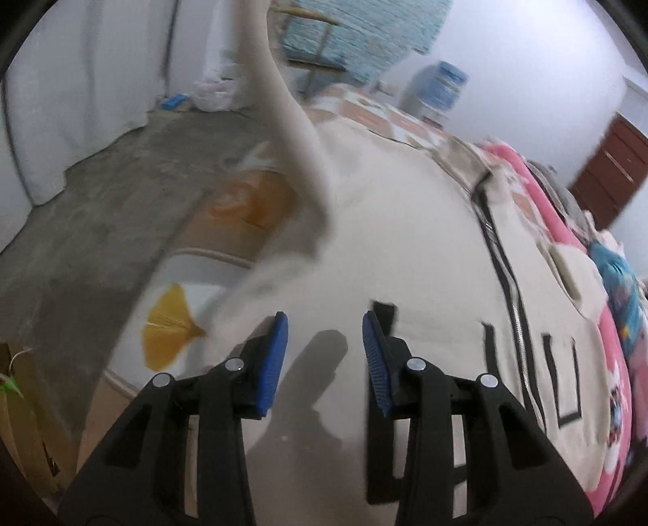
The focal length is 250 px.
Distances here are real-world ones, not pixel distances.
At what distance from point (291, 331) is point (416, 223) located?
15.5cm

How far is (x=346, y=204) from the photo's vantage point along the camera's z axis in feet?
0.637

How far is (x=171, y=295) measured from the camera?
0.119 metres

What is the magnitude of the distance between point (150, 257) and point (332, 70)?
4.066 feet

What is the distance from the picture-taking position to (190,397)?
0.062m

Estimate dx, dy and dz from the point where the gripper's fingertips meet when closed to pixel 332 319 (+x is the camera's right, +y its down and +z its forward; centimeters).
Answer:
(0.4, -0.1, 0.2)

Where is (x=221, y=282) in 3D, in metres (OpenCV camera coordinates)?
(-0.058, 0.014, 0.130)

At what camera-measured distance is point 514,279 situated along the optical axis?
0.752ft

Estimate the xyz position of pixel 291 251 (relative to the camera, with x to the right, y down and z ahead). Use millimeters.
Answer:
(-21, -3, 149)

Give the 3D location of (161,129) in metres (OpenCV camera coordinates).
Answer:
(-0.838, -0.653, 0.942)

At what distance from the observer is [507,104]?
1.368 m

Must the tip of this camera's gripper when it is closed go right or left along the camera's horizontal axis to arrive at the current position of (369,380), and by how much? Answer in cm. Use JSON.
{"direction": "right", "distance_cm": 2.3}

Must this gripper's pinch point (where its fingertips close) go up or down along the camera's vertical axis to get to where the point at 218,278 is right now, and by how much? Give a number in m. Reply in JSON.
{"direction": "up", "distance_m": 0.023}

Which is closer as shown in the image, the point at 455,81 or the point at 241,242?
the point at 241,242

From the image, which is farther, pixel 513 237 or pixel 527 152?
pixel 527 152

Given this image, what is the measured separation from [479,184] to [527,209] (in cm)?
26.6

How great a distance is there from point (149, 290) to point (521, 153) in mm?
2689

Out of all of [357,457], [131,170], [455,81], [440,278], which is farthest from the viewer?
[455,81]

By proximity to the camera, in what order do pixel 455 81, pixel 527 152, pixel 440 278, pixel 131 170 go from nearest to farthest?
pixel 440 278, pixel 131 170, pixel 455 81, pixel 527 152

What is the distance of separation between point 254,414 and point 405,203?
21.7 cm

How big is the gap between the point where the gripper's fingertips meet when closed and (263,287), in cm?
3.8

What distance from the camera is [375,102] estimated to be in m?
0.453

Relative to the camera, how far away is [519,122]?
1448 millimetres

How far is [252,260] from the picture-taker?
14.5 cm

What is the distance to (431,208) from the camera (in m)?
0.244

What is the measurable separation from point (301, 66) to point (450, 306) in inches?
51.79
